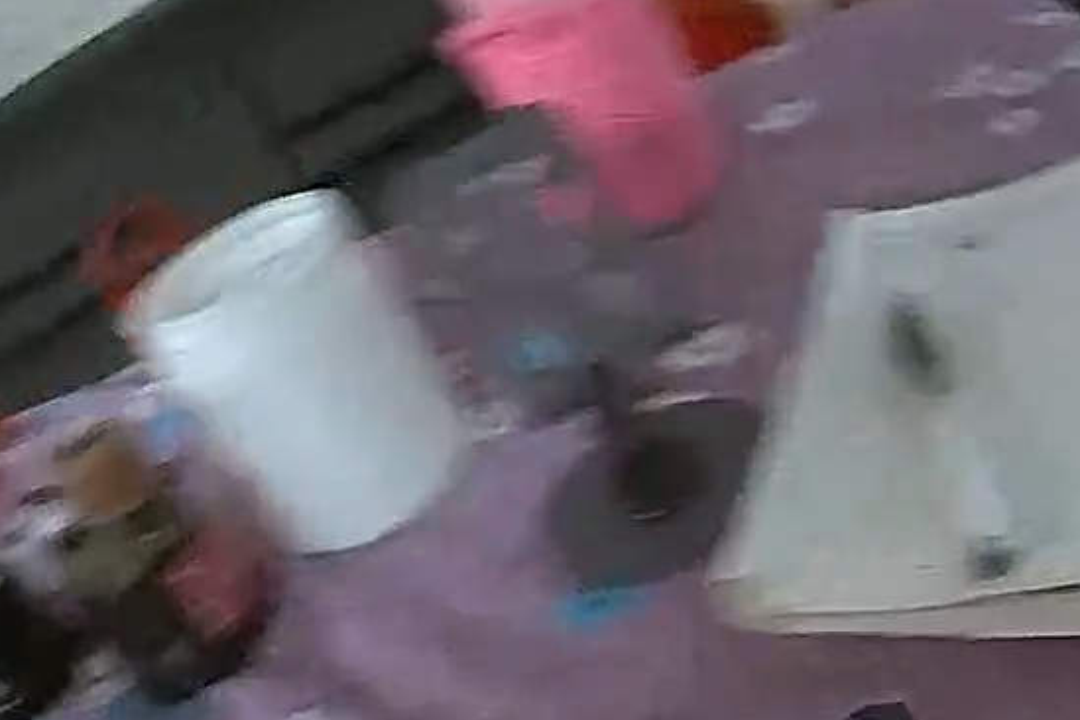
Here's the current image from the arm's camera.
- As the image shows it, is the pink bottle left or right of the white cup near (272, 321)?
- right
- Ignoring horizontal offset, is the pink bottle down or up from the white cup in the frame?
- up
- Is the white cup too wide to fit between the fingers when they open to 5.1 cm?
- yes
